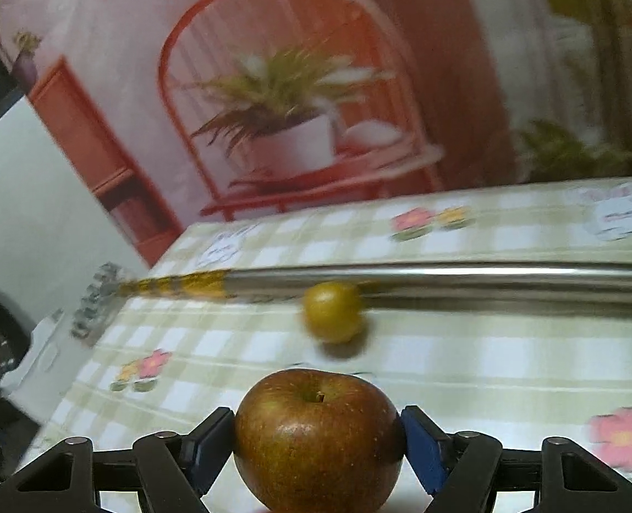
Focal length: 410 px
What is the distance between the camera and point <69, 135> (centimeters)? approximately 73.7 cm
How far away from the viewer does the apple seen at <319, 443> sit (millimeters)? approximately 104 mm
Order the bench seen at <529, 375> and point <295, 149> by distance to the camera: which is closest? the bench seen at <529, 375>
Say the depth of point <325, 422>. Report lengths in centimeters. approximately 10.9 cm
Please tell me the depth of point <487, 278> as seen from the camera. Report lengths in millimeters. approximately 261 mm
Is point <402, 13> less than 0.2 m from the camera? no
